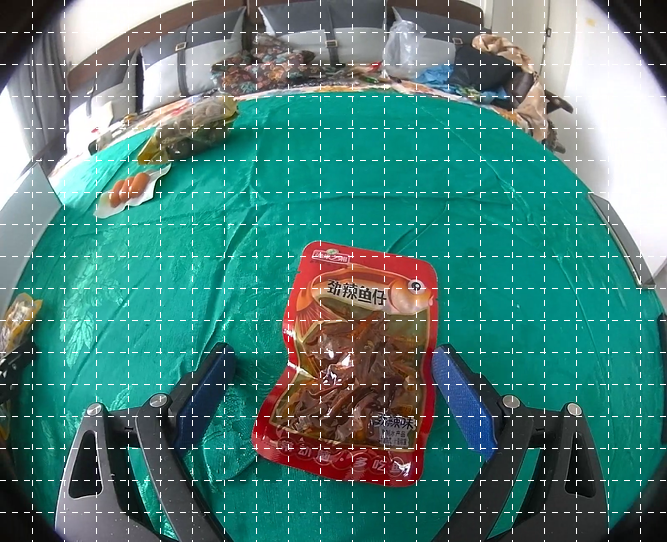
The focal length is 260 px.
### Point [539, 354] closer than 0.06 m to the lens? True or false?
False.

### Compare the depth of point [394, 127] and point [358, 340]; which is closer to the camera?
Point [358, 340].

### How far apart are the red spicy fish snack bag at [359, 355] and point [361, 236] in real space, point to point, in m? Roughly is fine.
About 0.09 m.

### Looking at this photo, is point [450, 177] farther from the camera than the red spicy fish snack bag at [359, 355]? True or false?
True.

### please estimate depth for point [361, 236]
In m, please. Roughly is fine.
About 0.16 m.

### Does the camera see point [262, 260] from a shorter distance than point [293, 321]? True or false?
False.

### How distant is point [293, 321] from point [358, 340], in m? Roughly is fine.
About 0.03 m.

